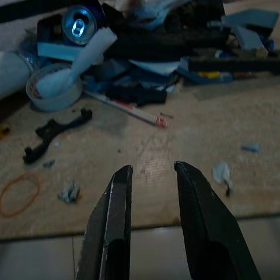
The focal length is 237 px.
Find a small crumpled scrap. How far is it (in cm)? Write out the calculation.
Position in the image: (70, 191)
Opposite edges: (63, 201), (79, 186)
Apparent size = √((79 - 63)² + (201 - 186)²) = 22 px
Physical size ≈ 2.0 cm
Depth = focal length × physical size / apparent size = 237 × 2.0 / 22 = 21.5 cm
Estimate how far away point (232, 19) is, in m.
0.451
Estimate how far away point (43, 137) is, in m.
0.294
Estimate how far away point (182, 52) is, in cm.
39.1
